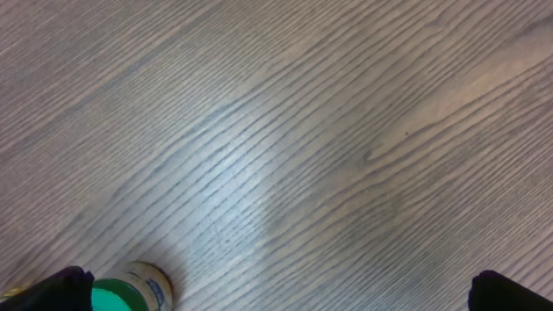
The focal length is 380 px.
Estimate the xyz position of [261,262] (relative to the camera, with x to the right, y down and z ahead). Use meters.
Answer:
(-0.013, 0.100, 0.353)

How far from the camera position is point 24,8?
372 mm

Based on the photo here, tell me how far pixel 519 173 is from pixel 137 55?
387 mm

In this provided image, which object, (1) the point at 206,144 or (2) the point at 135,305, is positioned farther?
(1) the point at 206,144

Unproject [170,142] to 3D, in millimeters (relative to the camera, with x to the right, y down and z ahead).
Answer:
(-100, -13, 361)

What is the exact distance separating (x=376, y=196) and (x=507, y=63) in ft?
0.610

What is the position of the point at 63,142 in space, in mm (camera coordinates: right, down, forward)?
(-202, -13, 363)

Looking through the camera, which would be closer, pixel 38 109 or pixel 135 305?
pixel 135 305

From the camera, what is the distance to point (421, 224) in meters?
0.353

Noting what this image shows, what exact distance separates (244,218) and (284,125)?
0.312 ft

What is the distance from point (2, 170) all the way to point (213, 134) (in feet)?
0.659

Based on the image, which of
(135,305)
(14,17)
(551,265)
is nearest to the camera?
(135,305)

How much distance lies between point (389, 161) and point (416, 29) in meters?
0.134

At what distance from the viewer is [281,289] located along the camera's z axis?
0.351 m

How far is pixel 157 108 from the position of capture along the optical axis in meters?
0.363

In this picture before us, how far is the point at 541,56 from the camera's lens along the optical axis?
36.0 centimetres

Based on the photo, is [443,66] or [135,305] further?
[443,66]

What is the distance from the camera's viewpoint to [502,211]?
13.86 inches

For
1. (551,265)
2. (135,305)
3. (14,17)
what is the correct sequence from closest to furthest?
(135,305)
(551,265)
(14,17)

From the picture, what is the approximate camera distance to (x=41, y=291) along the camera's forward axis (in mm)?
77

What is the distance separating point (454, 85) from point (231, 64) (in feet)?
0.716

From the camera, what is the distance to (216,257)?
0.354m

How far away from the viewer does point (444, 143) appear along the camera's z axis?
1.170 feet
